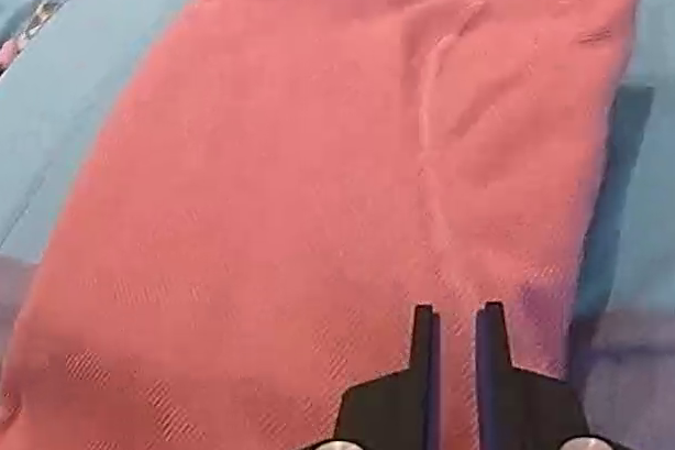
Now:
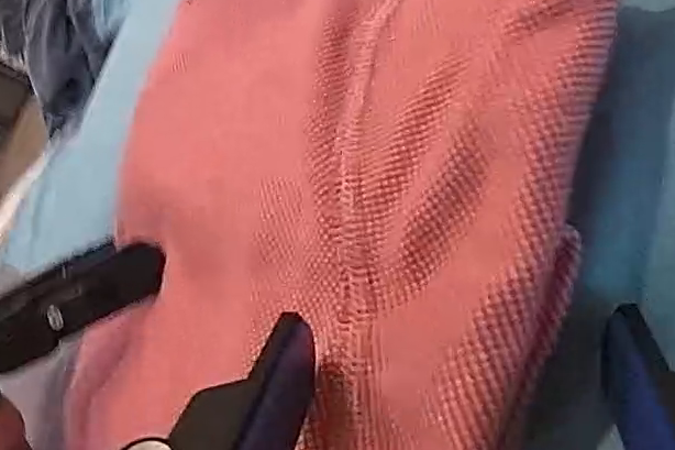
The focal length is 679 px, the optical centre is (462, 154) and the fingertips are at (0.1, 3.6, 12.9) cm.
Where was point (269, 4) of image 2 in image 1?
[324, 20]
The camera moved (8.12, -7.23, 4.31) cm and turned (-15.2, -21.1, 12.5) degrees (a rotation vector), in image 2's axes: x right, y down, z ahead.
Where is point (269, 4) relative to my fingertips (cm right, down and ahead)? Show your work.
In image 1: (324, 20)
Lens distortion: small
With the camera's turn undone = (324, 20) rotated by (15.2, 21.1, -12.5) degrees = (527, -171)
Parallax in x = 527 - 269 = 258 px
Pixels from centre = 527 - 462 = 65 px
Depth = (focal length * move right - pixels from centre * move ahead) / parallax = (679 * 8.12 - 65 * 4.31) / 258 = (5513.48 - 280.15) / 258 = 5233.33 / 258 = 20.3 cm
Right of the camera ≈ -6.0 cm
Down from the camera ≈ -4.7 cm
From the fingertips = (right, down, depth) - fingertips = (-6.0, -4.7, 20.3) - (0.1, 3.6, 12.9) = (-6.1, -8.3, 7.4) cm
If I closed now, would that point be between the fingertips? no
